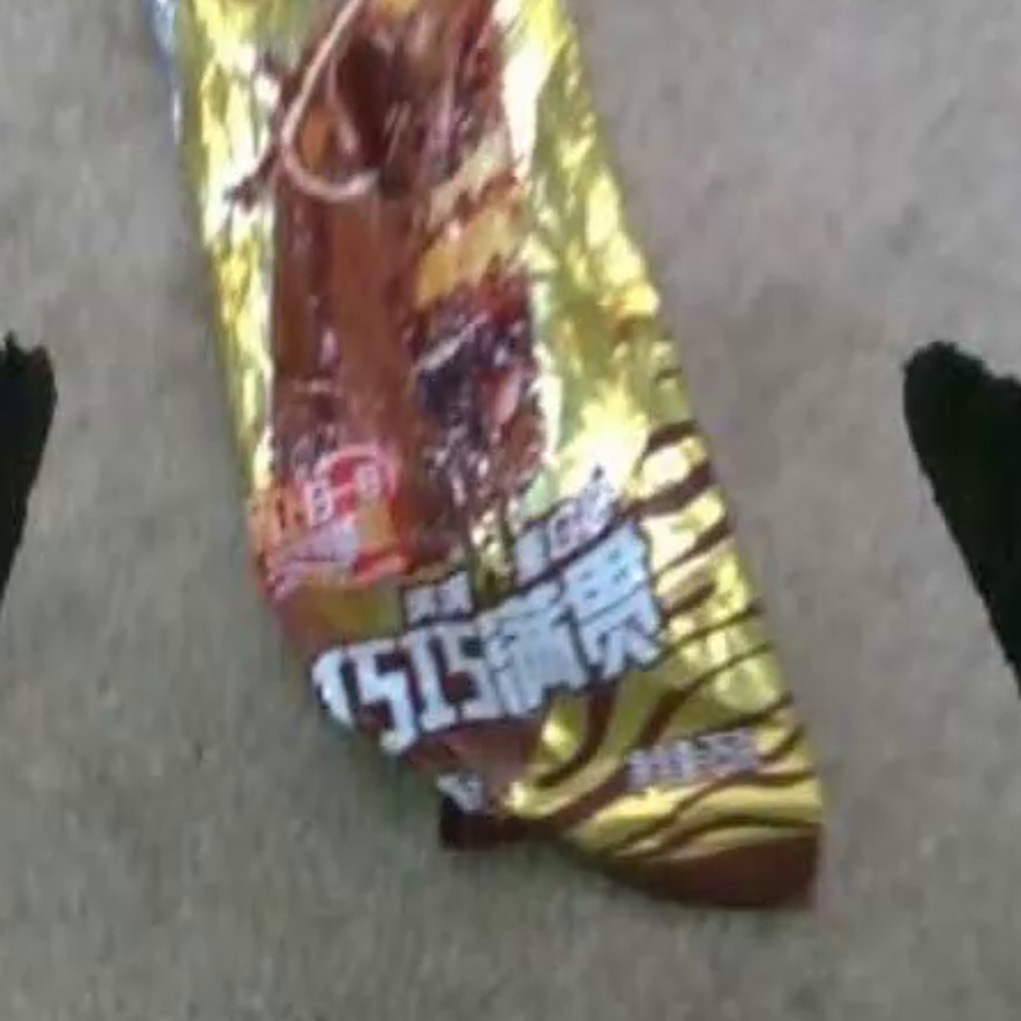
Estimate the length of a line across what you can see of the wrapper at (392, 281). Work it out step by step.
True size ≈ 7.1 cm
Endpoints: (218, 337), (625, 208)
Size in the image = √((625 - 218)² + (337 - 208)²) = 427 px
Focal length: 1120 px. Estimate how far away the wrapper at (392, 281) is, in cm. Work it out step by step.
Depth = focal length × true size / size in the image = 1120 × 7.1 / 427 = 18.6 cm
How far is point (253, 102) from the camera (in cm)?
20.3
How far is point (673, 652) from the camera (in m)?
0.168
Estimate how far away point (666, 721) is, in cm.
16.7
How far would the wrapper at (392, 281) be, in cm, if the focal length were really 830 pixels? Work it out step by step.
Depth = focal length × true size / size in the image = 830 × 7.1 / 427 = 13.8 cm
